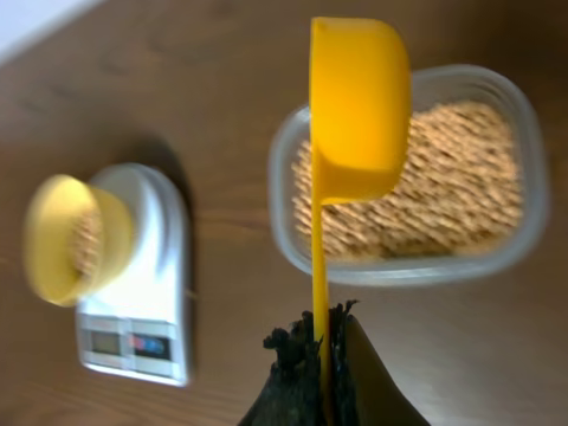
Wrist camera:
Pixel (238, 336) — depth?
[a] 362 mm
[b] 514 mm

a

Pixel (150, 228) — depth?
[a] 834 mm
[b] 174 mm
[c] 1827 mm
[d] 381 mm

d

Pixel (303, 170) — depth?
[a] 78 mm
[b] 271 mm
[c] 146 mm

b

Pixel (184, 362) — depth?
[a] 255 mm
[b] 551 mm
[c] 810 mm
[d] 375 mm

d

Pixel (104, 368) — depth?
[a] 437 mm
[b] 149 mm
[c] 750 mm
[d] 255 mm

a

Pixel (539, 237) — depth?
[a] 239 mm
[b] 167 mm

a

